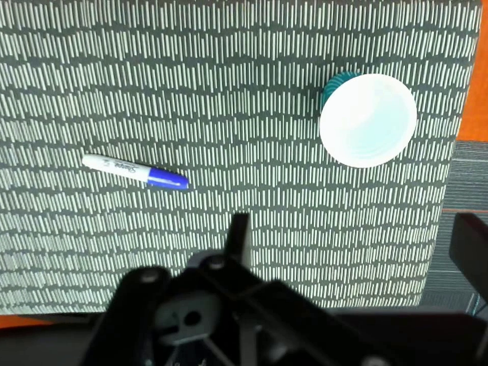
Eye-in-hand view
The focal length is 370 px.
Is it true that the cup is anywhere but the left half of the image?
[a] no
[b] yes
[b] yes
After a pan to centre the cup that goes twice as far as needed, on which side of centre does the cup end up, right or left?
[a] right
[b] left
[b] left
